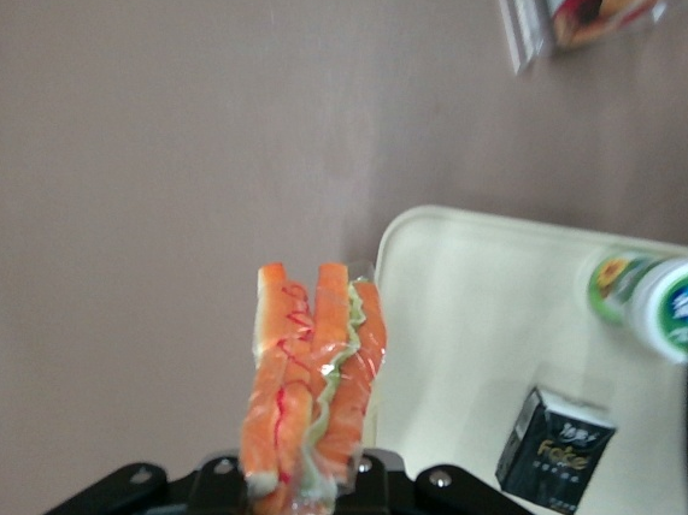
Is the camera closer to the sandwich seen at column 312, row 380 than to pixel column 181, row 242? yes
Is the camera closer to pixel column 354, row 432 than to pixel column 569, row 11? yes
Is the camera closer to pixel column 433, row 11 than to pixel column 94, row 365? yes
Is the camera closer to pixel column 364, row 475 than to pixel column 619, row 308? yes
